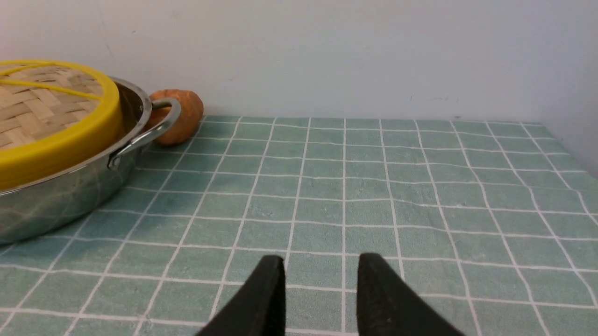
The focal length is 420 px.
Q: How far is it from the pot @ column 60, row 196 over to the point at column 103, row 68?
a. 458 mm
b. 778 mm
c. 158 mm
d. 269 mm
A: d
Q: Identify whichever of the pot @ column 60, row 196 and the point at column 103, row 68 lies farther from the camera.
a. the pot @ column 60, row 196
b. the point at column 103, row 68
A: b
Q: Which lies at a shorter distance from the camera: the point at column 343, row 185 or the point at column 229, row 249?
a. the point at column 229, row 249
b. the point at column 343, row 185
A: a
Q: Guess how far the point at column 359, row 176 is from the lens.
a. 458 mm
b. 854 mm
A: a
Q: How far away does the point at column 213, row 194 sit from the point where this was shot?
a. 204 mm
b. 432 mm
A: b
